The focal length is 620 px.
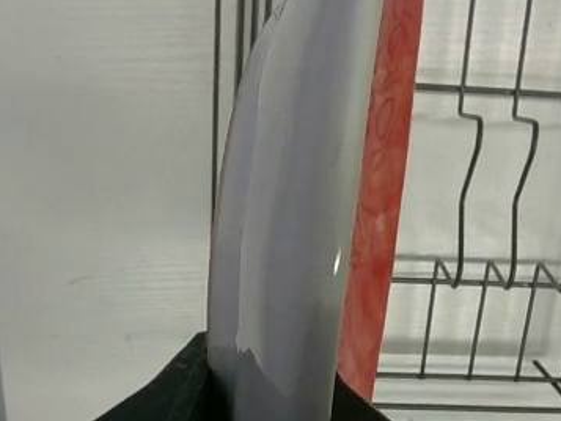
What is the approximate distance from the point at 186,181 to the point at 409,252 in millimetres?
141

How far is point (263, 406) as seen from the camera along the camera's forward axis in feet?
0.270

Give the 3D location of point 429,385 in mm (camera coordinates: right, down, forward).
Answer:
(98, 115, 393)

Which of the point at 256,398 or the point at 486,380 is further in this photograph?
the point at 486,380

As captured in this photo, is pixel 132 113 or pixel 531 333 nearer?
pixel 132 113

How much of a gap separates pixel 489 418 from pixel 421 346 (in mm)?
73

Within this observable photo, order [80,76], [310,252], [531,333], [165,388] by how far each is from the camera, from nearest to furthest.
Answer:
[310,252]
[165,388]
[80,76]
[531,333]

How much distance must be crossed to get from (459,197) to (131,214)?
0.642 feet

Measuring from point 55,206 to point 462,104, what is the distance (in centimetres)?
24.3

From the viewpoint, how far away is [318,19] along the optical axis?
8.3cm

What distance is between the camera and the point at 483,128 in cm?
36.4

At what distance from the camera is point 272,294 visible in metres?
0.082

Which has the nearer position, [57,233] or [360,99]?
[360,99]

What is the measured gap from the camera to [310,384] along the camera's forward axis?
0.081 m

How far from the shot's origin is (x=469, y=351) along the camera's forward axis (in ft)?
1.279

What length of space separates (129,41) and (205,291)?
0.148 metres

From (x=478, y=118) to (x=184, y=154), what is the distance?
0.171 meters

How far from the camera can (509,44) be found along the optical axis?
0.358 m

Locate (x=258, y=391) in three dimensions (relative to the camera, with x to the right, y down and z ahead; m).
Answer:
(-0.003, 0.025, 0.083)

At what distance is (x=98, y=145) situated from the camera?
0.356 metres

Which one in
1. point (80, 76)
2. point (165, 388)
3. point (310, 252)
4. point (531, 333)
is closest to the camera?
point (310, 252)

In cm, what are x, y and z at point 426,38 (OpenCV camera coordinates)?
(8.2, -9.5, 35.5)

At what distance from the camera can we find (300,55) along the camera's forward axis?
0.276 ft
